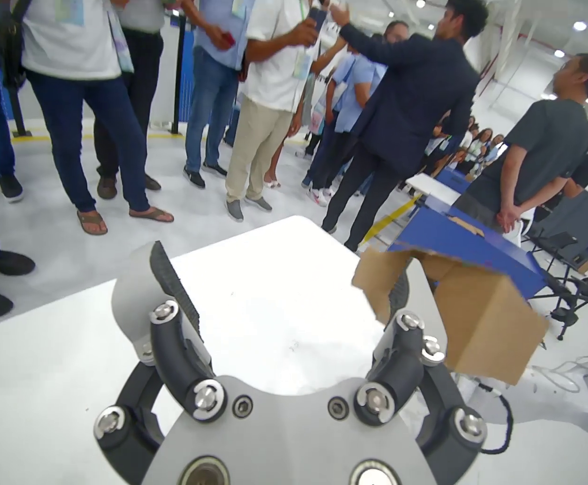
Q: Report the depth value at the point at x=350, y=240.
A: 1.90 m.
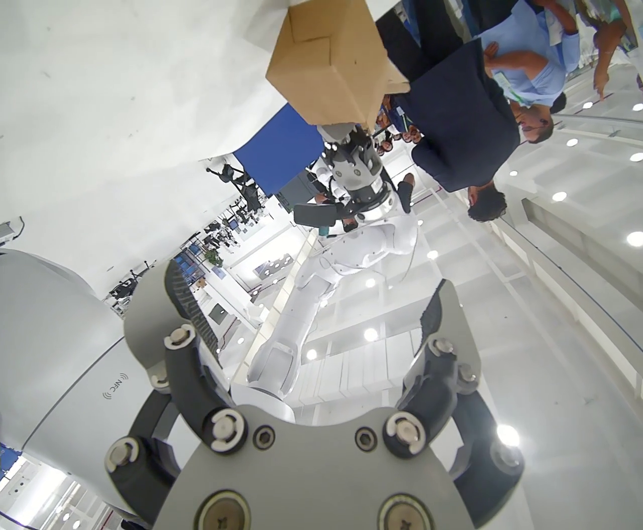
Q: Report the depth value at the point at x=199, y=287.
A: 7.26 m.
